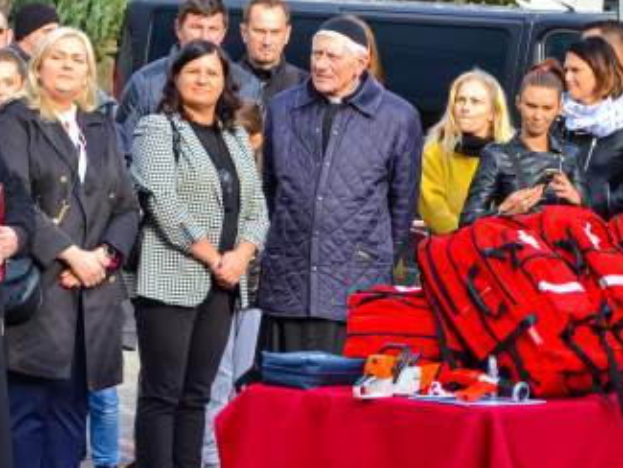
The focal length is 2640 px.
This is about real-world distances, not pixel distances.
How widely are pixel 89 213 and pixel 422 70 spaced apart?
27.1 feet

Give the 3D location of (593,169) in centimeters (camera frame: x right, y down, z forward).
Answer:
(126, -29, 1190)

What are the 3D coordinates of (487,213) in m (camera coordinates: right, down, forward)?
(0.77, -0.09, 11.54)

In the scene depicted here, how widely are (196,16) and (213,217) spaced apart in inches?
70.0

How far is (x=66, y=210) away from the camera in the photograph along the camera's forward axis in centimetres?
1060

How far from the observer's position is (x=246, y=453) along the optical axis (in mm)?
8462

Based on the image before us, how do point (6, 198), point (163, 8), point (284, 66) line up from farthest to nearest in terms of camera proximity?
point (163, 8) → point (284, 66) → point (6, 198)

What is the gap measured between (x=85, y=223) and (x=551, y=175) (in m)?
2.11

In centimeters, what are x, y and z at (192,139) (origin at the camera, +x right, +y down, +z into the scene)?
(-49, -40, 1100)

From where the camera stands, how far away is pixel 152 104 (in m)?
12.6

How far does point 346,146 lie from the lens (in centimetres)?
1101

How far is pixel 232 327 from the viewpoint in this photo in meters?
12.1

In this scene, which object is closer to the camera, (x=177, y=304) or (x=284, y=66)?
(x=177, y=304)

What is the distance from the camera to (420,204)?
485 inches

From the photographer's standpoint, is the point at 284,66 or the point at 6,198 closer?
the point at 6,198

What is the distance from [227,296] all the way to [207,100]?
82cm

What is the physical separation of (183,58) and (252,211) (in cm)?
70

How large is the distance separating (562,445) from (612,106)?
404 cm

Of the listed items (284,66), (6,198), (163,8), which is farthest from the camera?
(163,8)

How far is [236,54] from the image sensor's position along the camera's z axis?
18.9 meters

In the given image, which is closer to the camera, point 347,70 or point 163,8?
point 347,70

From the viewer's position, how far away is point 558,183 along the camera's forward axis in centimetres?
1129

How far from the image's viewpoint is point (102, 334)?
10712mm
